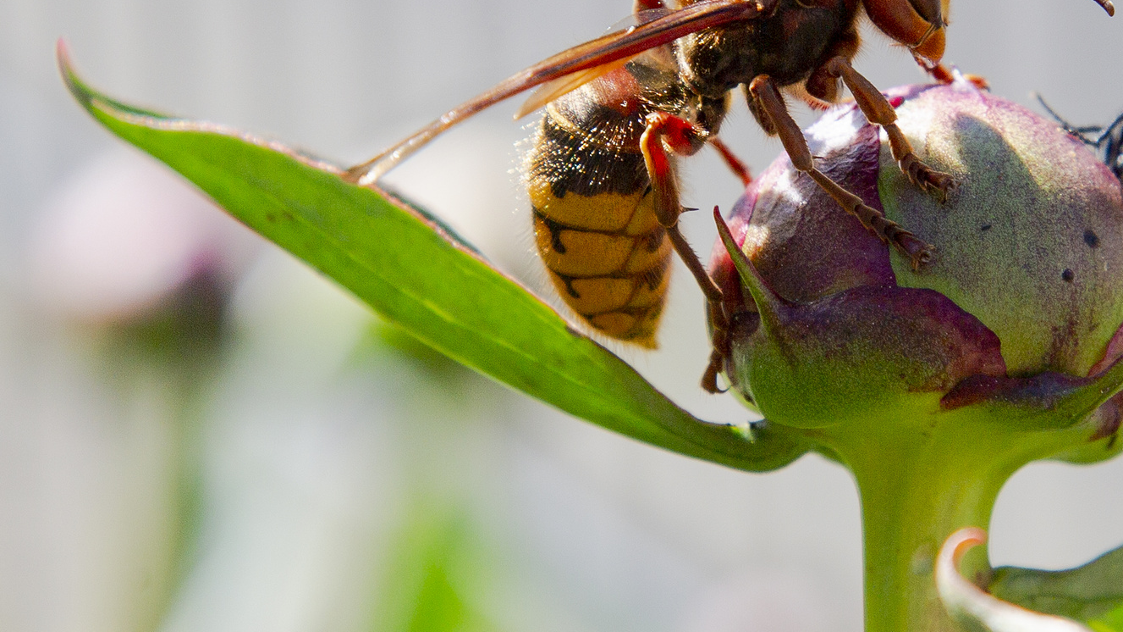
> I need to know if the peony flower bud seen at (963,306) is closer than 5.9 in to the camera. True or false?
True
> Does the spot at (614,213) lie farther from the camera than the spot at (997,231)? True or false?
True
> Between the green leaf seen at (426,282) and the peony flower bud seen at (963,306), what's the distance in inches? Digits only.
1.1
